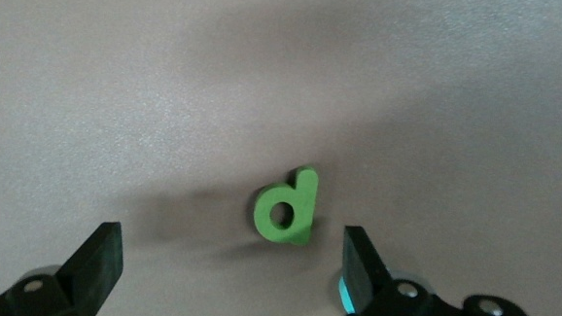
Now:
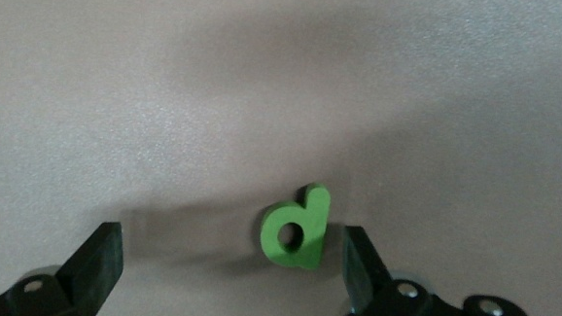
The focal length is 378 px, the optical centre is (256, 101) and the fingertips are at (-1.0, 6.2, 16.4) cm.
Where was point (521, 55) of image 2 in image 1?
[498, 45]
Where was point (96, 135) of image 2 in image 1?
[100, 123]
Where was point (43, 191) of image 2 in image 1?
[52, 175]
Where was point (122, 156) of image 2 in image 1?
[125, 141]
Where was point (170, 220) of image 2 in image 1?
[170, 202]
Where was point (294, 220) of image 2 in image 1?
[285, 199]
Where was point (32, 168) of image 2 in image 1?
[42, 154]
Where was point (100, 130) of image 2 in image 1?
[104, 118]
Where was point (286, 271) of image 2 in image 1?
[278, 247]
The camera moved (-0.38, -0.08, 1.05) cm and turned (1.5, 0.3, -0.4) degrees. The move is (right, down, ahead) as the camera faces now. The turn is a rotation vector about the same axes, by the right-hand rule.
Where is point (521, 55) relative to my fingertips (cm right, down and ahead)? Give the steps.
Match in image 1: (498, 45)
Lens distortion: small
With the camera's turn undone = (498, 45) rotated by (-1.5, -0.3, 0.4) degrees = (495, 57)
Parallax in x = 495 - 521 = -26 px
Pixels from centre = 495 - 256 = 239 px
Depth = (focal length * move right - pixels from centre * move ahead) / parallax = (378 * (-0.38) - 239 * 1.05) / (-26) = (-143.64 - 250.95) / (-26) = -394.59 / (-26) = 15.2 cm
Right of the camera: about 10.8 cm
Down from the camera: about -1.9 cm
From the fingertips = (right, down, depth) - fingertips = (10.8, -1.9, 15.2) - (-1.0, 6.2, 16.4) = (11.8, -8.1, -1.2) cm
Would the fingertips close on that exact spot? no
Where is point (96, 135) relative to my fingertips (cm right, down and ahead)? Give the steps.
Match in image 1: (100, 123)
Lens distortion: small
With the camera's turn undone = (100, 123) rotated by (-1.5, -0.3, 0.4) degrees = (97, 132)
Parallax in y = 132 - 135 = -3 px, too small to triangulate
Depth by eye: about 15.3 cm
Right of the camera = (x - centre x) * depth / focal length = (96 - 256) * 15.3 / 378 = -6.5 cm
Down from the camera = (y - centre y) * depth / focal length = (135 - 101) * 15.3 / 378 = 1.4 cm
From the fingertips = (right, down, depth) - fingertips = (-6.5, 1.4, 15.3) - (-1.0, 6.2, 16.4) = (-5.5, -4.8, -1.1) cm
Would the fingertips close on that exact spot? no
